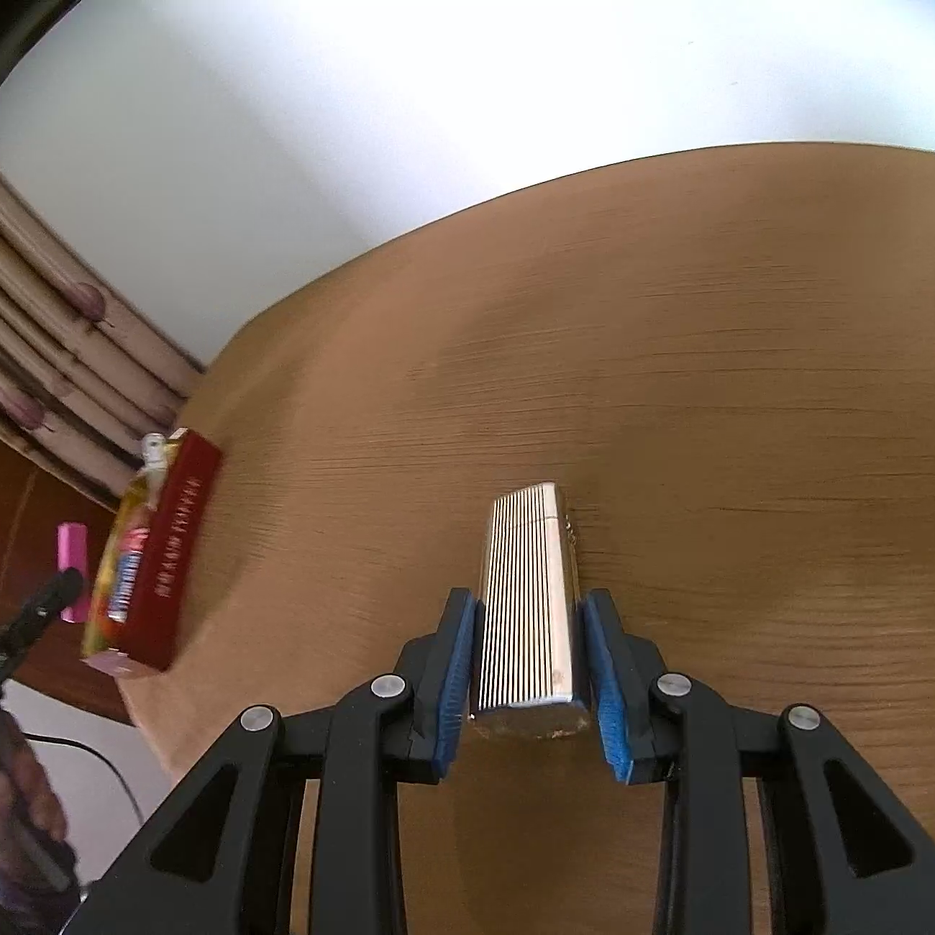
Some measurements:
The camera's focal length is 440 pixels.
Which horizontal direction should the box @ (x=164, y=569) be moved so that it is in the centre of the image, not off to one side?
right
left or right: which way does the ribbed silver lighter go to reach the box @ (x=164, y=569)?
left
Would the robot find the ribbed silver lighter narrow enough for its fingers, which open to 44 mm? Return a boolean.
true
